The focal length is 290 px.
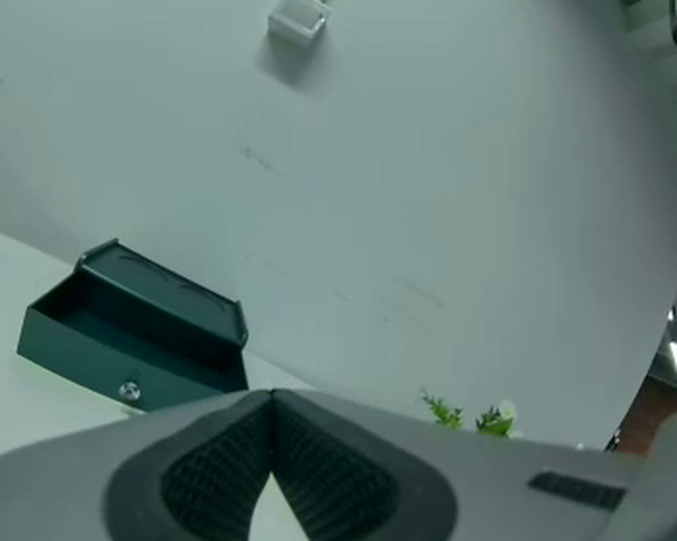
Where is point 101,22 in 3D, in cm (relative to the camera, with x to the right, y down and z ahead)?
(-42.1, -48.0, 32.6)

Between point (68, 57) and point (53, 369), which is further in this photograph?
point (68, 57)

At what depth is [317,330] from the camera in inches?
21.92

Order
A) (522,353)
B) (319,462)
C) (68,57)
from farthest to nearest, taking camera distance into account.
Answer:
(522,353) > (68,57) > (319,462)

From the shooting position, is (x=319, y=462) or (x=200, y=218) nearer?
(x=319, y=462)

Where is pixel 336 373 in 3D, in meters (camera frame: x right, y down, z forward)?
(0.000, 0.207, 0.584)

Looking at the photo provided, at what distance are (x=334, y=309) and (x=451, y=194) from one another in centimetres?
33.0

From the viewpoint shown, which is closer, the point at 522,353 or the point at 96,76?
the point at 96,76

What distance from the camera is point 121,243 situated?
41.8 cm

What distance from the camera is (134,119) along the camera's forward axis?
15.32 inches

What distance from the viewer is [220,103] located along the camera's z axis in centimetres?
43.2

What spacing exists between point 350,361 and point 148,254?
437 mm

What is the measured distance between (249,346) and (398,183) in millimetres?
418

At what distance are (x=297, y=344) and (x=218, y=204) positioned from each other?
29.9 cm

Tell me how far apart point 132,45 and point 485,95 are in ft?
2.41

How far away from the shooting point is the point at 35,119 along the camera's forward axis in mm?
321

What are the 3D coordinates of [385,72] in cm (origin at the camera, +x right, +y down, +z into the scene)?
(10.6, -38.0, 51.1)

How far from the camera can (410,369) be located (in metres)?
0.64

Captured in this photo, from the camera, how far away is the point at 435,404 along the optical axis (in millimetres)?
462

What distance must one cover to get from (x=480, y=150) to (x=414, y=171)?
17.8 centimetres

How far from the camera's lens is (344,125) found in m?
0.51

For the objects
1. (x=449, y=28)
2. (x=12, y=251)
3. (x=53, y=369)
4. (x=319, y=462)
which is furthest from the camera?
(x=449, y=28)

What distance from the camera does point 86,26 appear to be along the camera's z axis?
1.037 ft
